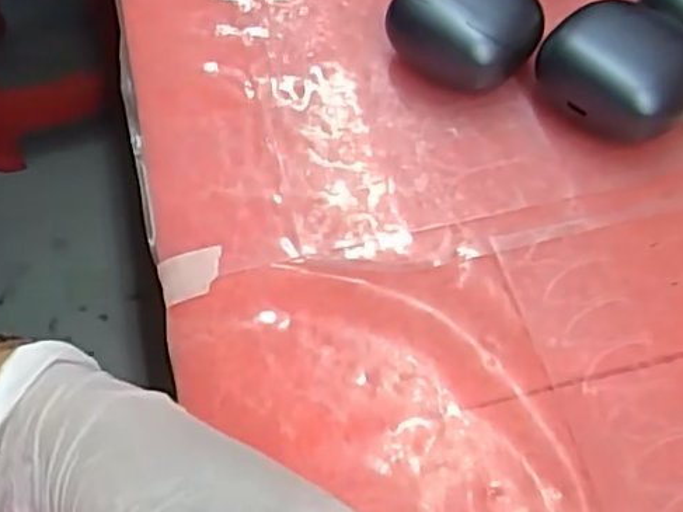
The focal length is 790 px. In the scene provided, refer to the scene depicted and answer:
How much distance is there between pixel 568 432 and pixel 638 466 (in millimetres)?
22

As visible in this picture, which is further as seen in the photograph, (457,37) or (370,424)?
(457,37)

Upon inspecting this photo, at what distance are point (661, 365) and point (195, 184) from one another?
0.587ft

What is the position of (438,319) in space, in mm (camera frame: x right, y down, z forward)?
(33, 21, 267)

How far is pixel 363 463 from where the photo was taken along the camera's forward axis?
0.243 meters

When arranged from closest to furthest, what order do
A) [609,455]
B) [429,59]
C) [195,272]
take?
[609,455]
[195,272]
[429,59]

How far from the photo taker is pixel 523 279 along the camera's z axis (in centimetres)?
27.5

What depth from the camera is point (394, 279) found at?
0.275m

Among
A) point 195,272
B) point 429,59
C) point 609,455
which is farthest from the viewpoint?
point 429,59

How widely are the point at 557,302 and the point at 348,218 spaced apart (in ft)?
0.261

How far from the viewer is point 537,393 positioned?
25.1cm

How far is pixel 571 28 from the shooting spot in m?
0.300

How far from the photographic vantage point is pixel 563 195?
0.291 m

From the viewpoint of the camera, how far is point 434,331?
0.265 meters

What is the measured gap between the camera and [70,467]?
183 mm

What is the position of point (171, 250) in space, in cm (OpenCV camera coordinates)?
(-6.3, -0.2, 28.9)

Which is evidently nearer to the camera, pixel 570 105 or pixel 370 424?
pixel 370 424

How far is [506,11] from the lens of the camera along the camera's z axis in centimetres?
30.9

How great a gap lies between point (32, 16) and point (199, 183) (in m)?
1.239

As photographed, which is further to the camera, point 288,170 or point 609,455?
point 288,170

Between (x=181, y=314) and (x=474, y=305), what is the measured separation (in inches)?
4.02

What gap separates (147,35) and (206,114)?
0.188 ft

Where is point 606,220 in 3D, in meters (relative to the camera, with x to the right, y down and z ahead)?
(0.095, -0.012, 0.284)
